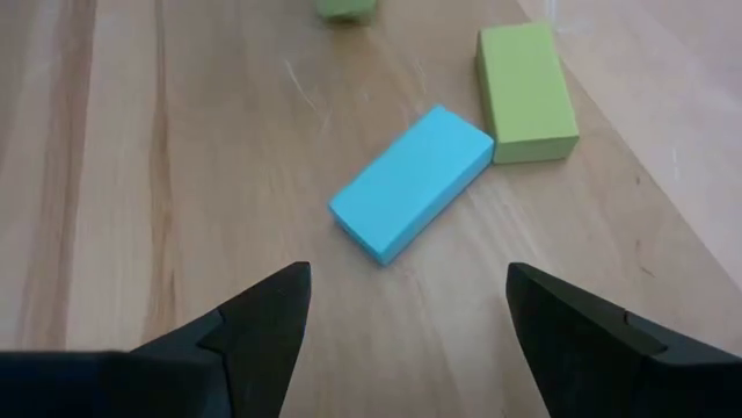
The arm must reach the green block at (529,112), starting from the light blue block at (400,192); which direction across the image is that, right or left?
Right
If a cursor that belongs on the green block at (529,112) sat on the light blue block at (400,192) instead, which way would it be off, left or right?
Left
